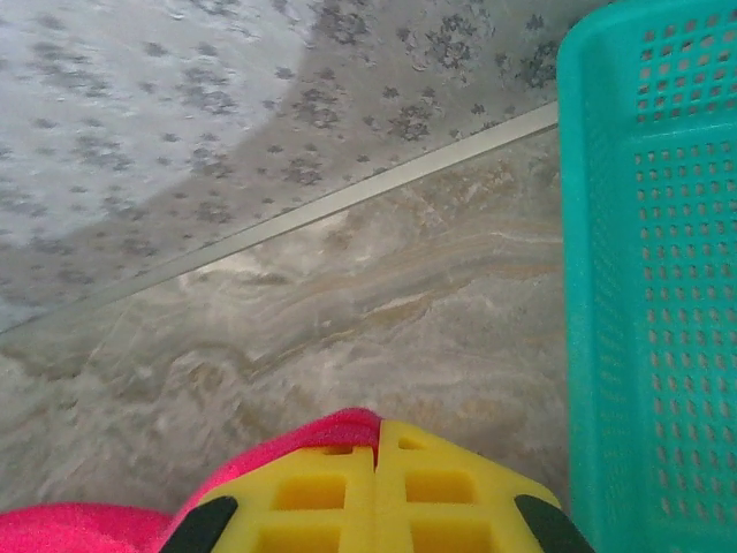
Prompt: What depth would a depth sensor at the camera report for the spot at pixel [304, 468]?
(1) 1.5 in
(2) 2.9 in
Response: (2) 2.9 in

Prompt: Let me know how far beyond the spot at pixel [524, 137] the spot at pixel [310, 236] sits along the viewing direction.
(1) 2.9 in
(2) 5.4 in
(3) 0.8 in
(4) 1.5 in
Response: (1) 2.9 in

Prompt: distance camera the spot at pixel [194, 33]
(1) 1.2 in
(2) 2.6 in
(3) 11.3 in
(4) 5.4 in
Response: (3) 11.3 in

